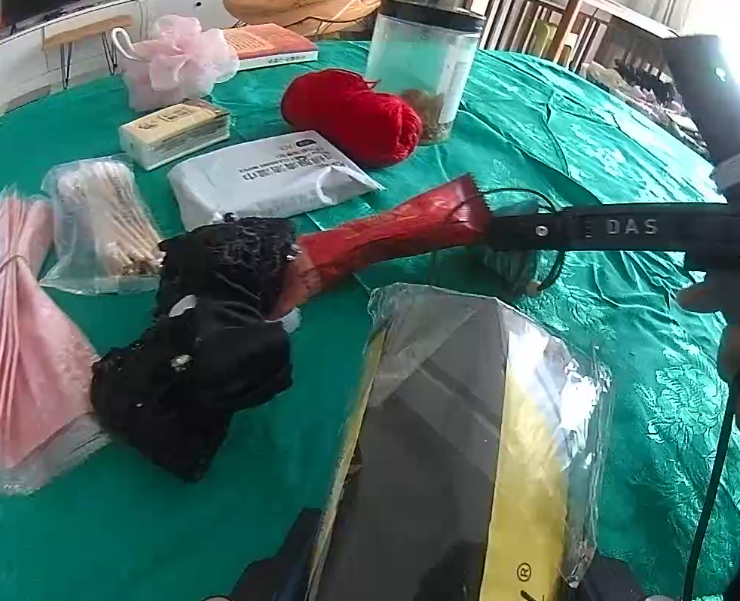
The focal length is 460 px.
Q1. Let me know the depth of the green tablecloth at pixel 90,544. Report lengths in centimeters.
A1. About 13.1 centimeters.

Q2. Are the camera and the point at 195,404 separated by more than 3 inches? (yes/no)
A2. Yes.

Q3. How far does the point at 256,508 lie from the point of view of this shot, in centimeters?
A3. About 15.1 centimeters.

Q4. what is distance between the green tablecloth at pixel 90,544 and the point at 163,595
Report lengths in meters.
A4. About 0.035 meters.

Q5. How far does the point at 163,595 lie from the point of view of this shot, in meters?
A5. About 0.123 meters.

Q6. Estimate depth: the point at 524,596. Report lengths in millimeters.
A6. About 73 millimeters.

